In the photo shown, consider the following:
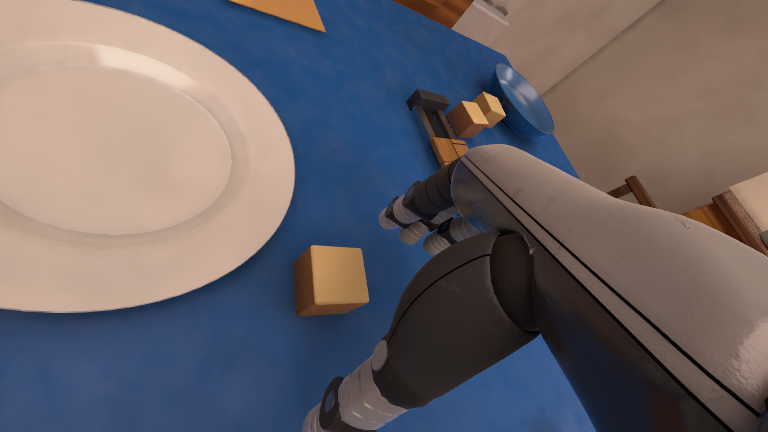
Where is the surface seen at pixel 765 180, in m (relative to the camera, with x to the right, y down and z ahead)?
(2.376, -0.221, 1.975)

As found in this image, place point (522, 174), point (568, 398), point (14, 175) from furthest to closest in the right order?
point (568, 398)
point (14, 175)
point (522, 174)

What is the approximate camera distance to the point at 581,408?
449 millimetres

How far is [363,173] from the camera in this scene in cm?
41.3

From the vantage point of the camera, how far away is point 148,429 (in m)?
0.199

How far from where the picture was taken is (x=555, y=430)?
400 mm

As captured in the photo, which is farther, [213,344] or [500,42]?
[500,42]

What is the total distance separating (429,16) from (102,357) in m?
1.124

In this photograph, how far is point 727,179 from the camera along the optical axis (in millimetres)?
2387

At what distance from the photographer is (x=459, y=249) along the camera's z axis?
4.30 inches

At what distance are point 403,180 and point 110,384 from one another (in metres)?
0.359

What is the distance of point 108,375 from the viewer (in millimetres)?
200

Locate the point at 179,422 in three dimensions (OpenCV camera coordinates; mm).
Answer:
(-135, 136, 209)

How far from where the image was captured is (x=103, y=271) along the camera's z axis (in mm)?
208

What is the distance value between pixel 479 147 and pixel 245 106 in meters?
0.272

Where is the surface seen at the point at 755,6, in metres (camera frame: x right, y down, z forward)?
(2.604, -1.468, 2.222)

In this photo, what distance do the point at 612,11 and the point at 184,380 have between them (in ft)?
11.335

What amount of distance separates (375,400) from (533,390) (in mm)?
370

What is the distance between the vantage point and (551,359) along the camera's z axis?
460mm

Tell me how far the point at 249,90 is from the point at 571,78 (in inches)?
143.04

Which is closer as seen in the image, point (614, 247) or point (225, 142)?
point (614, 247)

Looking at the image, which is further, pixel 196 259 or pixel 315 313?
pixel 315 313

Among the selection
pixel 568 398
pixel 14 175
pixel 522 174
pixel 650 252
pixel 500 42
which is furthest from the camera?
pixel 500 42
